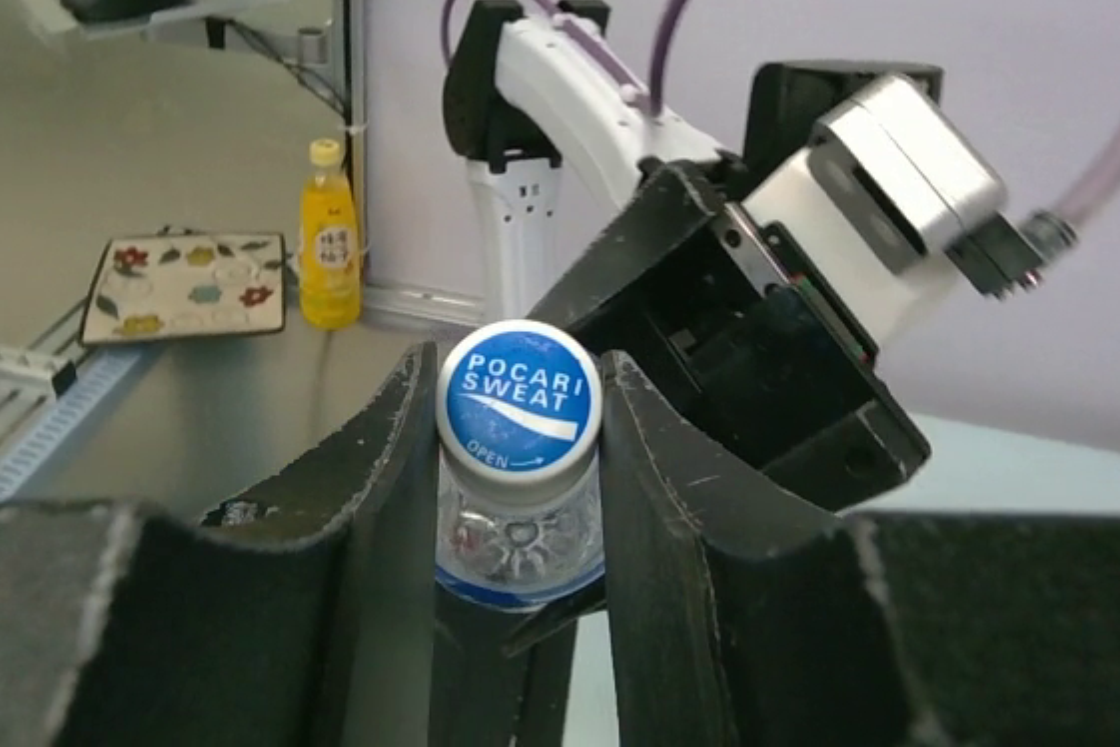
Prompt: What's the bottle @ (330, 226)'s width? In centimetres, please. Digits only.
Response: 5.7

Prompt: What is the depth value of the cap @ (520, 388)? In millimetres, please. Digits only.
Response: 117

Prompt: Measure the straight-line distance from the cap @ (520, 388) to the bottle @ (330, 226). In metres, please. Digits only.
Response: 0.750

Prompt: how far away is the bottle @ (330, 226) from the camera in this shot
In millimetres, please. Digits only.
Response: 833

